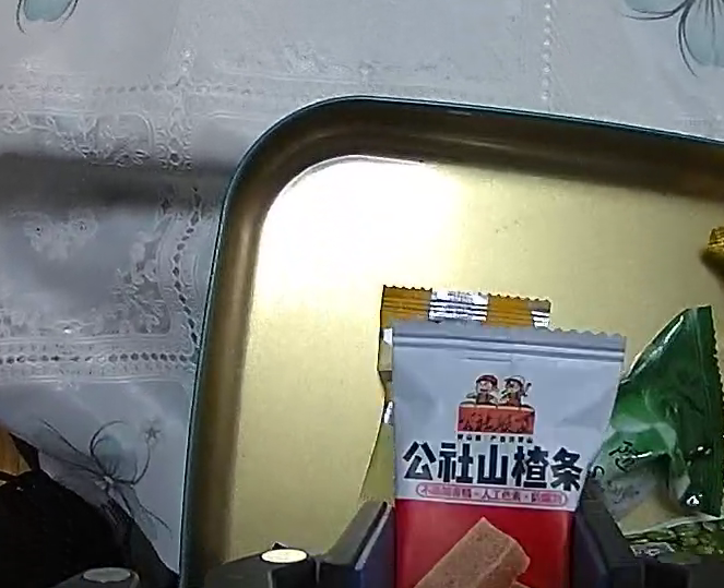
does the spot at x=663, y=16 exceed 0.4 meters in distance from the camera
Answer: No.
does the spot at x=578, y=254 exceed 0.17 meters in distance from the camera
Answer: Yes.
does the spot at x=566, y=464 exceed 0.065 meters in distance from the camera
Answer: Yes.
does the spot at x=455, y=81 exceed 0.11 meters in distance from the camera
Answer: Yes.
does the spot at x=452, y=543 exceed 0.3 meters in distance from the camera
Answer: No.
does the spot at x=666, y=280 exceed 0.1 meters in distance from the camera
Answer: Yes.
